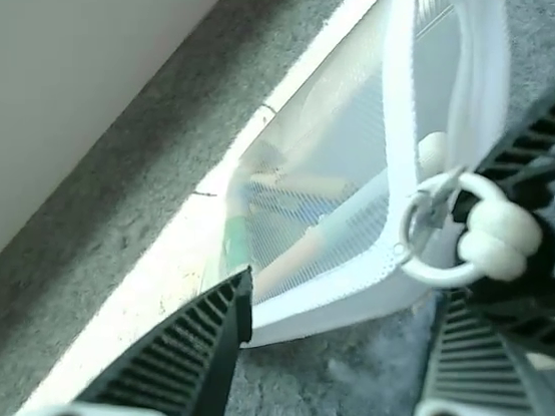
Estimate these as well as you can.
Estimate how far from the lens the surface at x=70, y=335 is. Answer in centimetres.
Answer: about 34.5 centimetres
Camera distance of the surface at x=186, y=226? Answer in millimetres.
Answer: about 355 millimetres
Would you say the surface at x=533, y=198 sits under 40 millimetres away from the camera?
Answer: no
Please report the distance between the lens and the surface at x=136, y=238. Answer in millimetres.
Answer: about 371 millimetres
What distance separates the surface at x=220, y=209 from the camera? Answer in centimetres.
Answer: about 34.9 centimetres
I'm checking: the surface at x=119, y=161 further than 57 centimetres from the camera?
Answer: no
